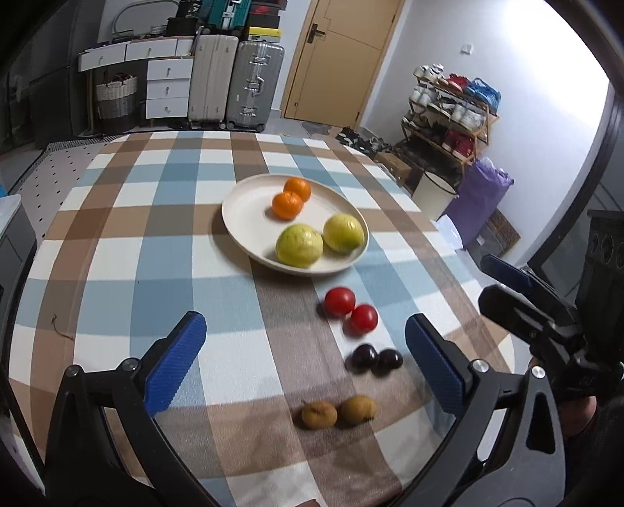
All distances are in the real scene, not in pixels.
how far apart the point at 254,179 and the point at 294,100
2.19 m
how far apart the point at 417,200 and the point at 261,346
1.38 m
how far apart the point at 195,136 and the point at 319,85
2.09 m
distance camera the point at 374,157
1.72 m
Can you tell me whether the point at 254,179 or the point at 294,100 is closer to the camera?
the point at 254,179
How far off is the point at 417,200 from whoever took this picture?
1.32 m
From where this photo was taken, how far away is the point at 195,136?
0.47 m
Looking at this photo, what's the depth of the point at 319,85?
2.02 m
